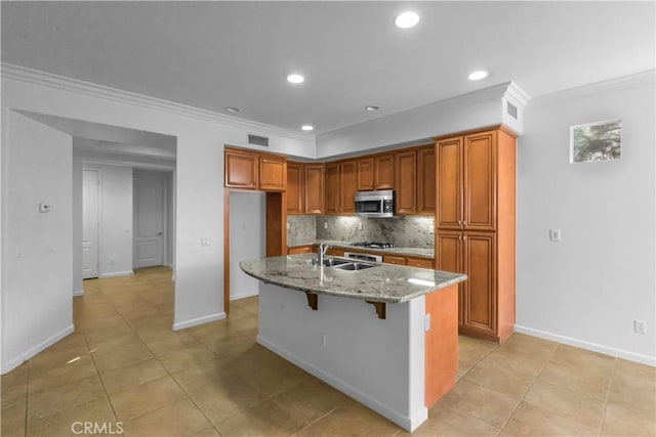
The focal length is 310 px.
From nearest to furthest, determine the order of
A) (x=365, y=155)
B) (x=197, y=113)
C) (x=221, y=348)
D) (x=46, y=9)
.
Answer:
(x=46, y=9), (x=221, y=348), (x=197, y=113), (x=365, y=155)

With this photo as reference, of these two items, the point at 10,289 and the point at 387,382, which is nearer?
the point at 387,382

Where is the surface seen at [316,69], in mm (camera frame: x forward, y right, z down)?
(2900, -110, -1391)

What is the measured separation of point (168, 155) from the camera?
576 cm

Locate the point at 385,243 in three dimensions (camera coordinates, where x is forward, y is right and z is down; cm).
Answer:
(538, 100, 42)

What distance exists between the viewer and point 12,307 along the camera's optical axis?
302 centimetres

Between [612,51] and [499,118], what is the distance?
0.97 metres

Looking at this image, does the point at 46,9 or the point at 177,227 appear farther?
the point at 177,227

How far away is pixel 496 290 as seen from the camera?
3.52 metres

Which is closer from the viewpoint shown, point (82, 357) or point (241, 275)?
point (82, 357)

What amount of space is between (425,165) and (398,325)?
2868mm

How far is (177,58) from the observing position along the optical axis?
270 centimetres

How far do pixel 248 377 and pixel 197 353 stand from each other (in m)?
0.84

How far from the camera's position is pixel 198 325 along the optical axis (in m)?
4.15

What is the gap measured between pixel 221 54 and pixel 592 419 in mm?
3984

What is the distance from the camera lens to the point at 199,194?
4191mm

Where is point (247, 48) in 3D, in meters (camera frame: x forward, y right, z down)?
(2.53, -0.65, -1.38)

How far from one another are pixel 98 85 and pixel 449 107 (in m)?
3.87

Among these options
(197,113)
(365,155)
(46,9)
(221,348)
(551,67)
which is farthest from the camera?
(365,155)

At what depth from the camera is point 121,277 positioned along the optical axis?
7.06 m

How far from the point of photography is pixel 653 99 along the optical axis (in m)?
3.03

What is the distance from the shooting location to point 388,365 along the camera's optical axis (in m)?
2.26

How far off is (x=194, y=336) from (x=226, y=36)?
3.28m
